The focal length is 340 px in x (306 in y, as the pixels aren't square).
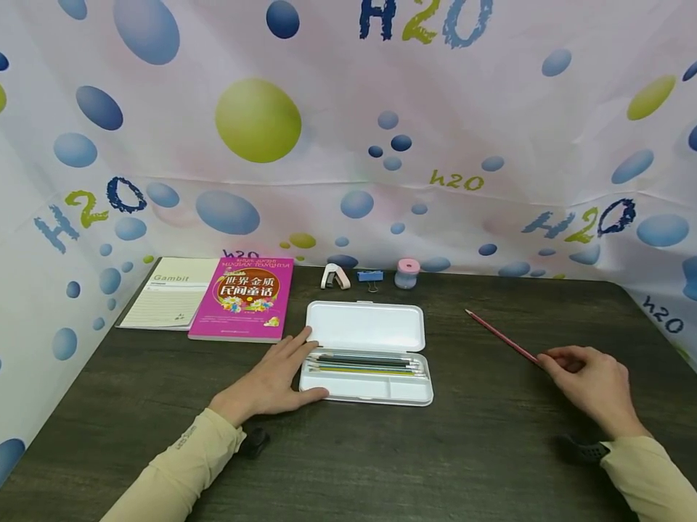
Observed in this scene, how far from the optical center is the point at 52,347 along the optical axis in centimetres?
50.9

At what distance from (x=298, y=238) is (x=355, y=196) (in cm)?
15.5

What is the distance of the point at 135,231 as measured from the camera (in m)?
0.662

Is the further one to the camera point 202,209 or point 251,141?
point 202,209

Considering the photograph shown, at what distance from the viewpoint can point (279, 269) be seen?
2.367 feet

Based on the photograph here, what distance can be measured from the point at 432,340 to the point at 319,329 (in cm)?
19.9

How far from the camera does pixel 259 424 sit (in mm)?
489

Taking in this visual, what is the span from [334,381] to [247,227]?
358 mm

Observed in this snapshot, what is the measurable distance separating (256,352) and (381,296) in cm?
27.8

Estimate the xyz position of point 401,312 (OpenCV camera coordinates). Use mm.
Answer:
(91, 100, 609)

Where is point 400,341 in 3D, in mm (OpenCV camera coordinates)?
(87, 151, 591)

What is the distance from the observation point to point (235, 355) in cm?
56.8

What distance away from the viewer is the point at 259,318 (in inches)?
24.27

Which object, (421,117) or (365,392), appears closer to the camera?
(421,117)

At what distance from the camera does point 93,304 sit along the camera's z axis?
0.611 metres

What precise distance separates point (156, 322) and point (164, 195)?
0.853 feet

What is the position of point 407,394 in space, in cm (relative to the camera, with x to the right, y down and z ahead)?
(8.8, 22.5, 53.2)

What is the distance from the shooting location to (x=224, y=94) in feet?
1.461

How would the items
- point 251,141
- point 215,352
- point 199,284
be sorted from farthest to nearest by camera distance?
point 199,284
point 215,352
point 251,141

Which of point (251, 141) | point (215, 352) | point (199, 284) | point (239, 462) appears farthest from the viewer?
point (199, 284)

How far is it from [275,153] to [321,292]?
0.322 metres

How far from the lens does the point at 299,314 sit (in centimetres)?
64.6

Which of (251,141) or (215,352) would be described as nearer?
(251,141)
